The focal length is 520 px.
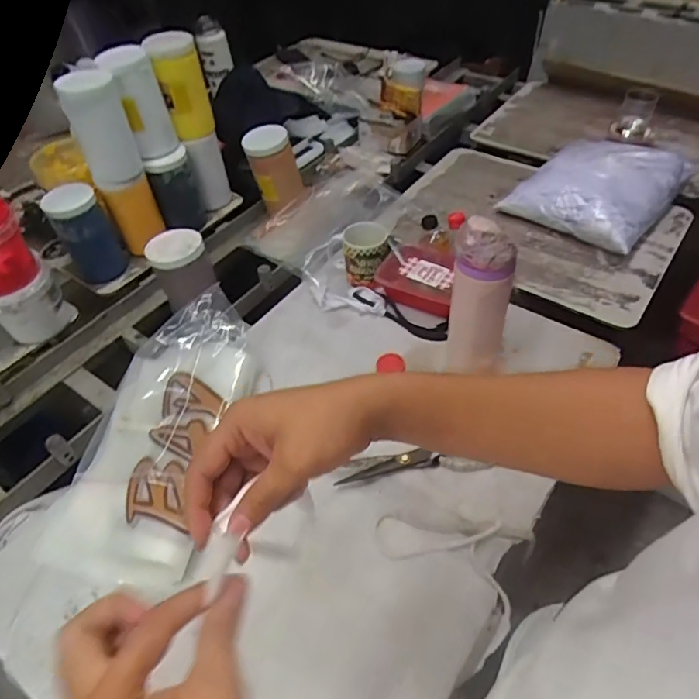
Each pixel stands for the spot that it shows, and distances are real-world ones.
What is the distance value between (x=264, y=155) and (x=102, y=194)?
12.82 inches

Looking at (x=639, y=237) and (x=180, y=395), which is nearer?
(x=180, y=395)

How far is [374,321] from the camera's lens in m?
0.92

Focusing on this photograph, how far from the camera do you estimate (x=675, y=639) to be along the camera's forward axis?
0.848ft

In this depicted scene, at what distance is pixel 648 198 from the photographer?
1.01m

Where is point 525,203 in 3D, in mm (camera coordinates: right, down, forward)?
(364, -301, 1072)

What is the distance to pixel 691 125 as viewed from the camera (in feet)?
4.28

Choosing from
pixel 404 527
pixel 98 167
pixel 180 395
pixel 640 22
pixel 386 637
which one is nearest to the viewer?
pixel 386 637

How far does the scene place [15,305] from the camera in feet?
2.84

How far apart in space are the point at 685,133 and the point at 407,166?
0.71 m

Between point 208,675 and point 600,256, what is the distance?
0.99m

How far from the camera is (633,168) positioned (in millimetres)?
1042

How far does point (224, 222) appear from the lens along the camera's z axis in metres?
1.20

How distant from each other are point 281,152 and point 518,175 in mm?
560

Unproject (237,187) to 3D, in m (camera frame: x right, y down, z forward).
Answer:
(-0.264, -0.382, 1.228)

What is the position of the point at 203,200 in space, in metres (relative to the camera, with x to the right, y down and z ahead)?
(-0.318, -0.325, 1.133)

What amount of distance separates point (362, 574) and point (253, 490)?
0.37 m

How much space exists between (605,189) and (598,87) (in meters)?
0.60

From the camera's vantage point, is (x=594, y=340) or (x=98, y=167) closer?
(x=594, y=340)

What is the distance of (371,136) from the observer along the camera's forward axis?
130.1 centimetres

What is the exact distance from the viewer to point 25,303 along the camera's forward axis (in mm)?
895

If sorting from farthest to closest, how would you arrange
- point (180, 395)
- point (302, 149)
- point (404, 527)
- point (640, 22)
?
1. point (640, 22)
2. point (302, 149)
3. point (180, 395)
4. point (404, 527)

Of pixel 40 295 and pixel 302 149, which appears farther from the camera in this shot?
pixel 302 149
